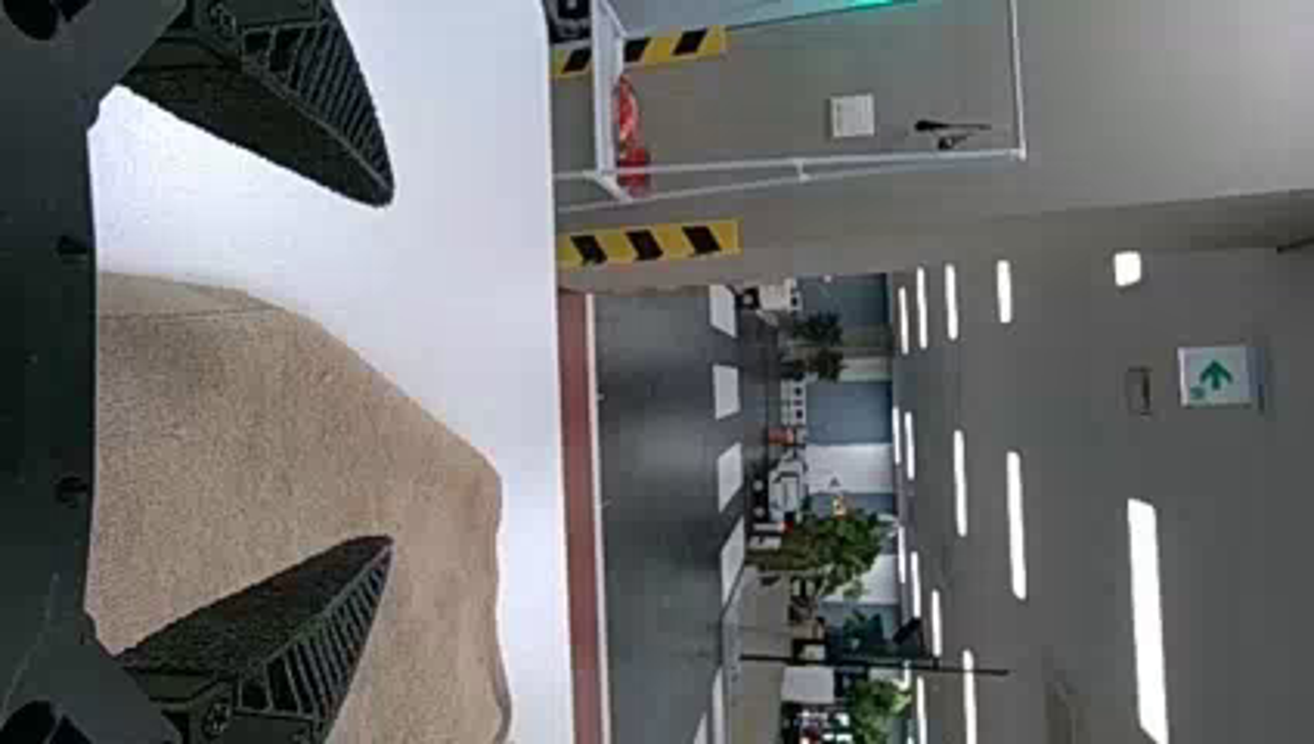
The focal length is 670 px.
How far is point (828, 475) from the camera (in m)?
9.60
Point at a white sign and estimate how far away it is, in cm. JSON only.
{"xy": [1216, 364], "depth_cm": 258.5}
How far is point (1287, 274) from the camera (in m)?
2.43
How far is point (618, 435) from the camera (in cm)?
351.8
